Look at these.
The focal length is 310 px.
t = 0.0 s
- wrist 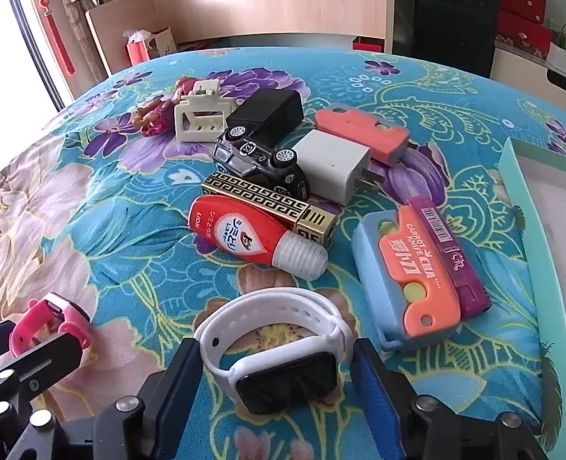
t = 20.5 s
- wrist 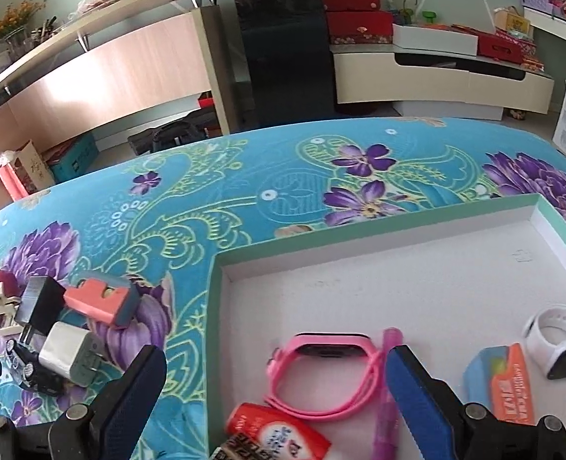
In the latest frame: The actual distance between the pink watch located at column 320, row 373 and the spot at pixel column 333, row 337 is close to 1 inch.
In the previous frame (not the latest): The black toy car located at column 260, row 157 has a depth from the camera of 7 inches.
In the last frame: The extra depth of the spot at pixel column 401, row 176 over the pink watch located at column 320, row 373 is 5 inches.
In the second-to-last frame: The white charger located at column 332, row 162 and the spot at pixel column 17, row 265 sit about 10 inches from each other.
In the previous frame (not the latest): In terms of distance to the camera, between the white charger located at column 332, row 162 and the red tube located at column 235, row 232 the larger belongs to the white charger.
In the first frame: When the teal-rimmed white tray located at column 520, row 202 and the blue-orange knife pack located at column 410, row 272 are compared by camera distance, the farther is the teal-rimmed white tray.
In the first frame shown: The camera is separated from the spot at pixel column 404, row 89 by 11 inches.
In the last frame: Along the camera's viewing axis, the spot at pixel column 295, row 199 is 11 inches out.
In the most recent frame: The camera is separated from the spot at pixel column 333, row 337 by 6 inches.
